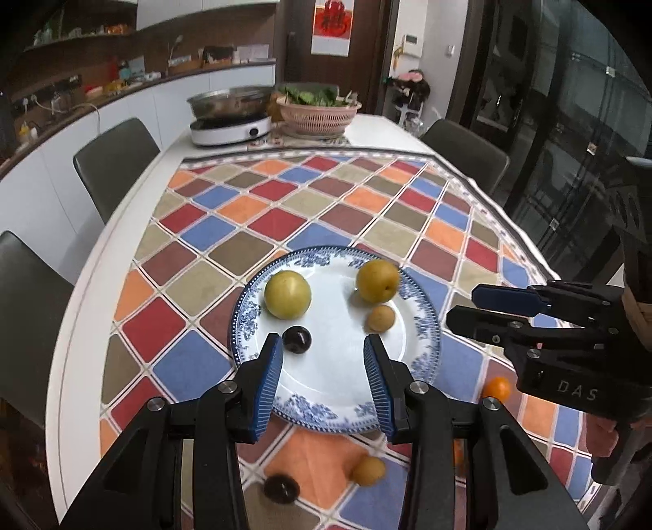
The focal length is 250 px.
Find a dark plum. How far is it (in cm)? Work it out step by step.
Location: (296, 339)
Edges: (296, 325), (296, 354)
Span in pixels = 354 − 325 = 29 px
True span ≈ 2.7 cm
Depth = focal length × true span ÷ span in pixels = 250 × 2.7 ÷ 29 = 23.3 cm
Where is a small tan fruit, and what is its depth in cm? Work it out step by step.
Location: (381, 318)
Edges: (366, 318), (395, 318)
Span in pixels = 395 − 366 = 29 px
True span ≈ 2.9 cm
Depth = focal length × true span ÷ span in pixels = 250 × 2.9 ÷ 29 = 25.0 cm
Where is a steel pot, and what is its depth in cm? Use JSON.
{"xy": [230, 110], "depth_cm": 51.7}
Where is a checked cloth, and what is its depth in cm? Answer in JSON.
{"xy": [285, 204], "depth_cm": 40.2}
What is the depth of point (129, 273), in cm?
28.1
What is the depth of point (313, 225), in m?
0.370
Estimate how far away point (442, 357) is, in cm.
24.1
